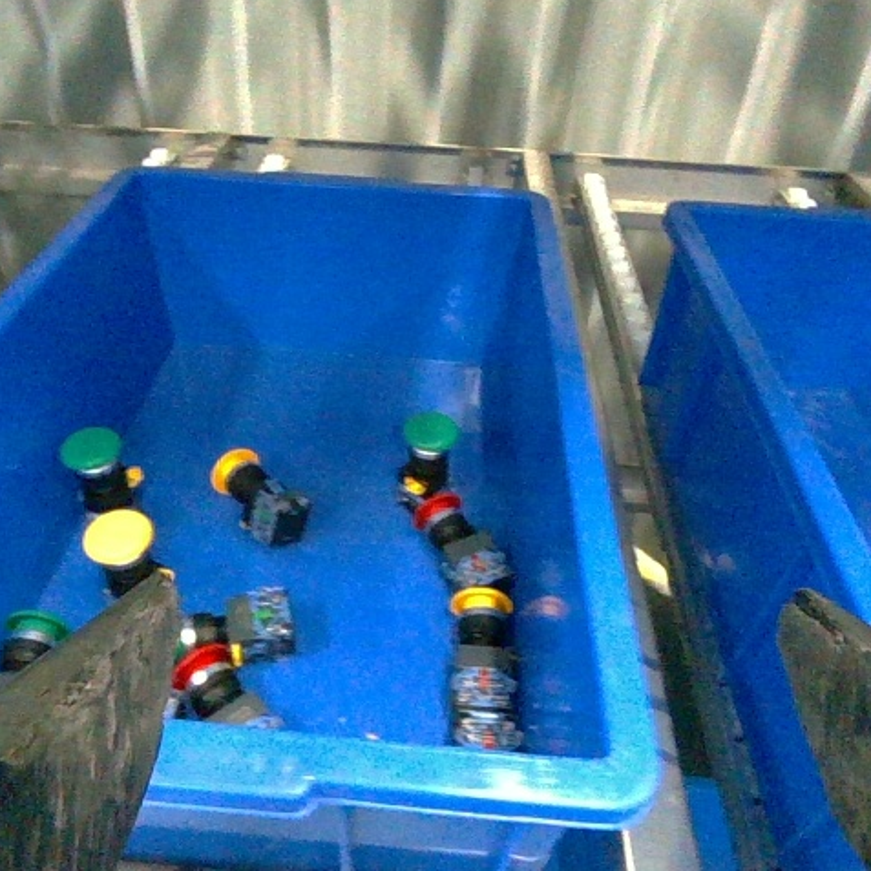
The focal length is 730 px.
the green-capped button seen at (90, 450) z-depth (inches): 19.4
tool tip to the yellow button seen at (119, 534) along axis (inches): 11.1
the yellow button seen at (119, 534) lateral displacement (inches): left 7.2
